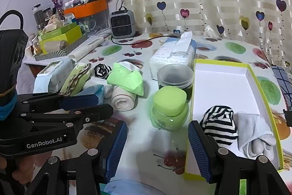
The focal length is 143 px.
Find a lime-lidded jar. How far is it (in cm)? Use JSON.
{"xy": [169, 108], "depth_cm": 20.2}
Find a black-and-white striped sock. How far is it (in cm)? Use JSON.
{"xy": [220, 127], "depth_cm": 18.8}
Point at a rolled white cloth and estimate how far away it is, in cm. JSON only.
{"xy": [122, 100], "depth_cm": 26.6}
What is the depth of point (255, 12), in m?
0.48
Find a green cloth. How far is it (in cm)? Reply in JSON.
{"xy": [127, 79], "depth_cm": 27.7}
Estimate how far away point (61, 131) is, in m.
0.09
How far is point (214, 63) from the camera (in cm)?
34.2
